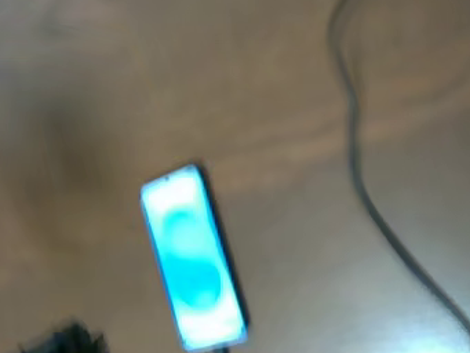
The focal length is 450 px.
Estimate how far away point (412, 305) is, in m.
0.345
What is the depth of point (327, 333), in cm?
37.2
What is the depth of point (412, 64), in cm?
34.2
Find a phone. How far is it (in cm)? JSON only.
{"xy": [207, 302], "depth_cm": 40.7}
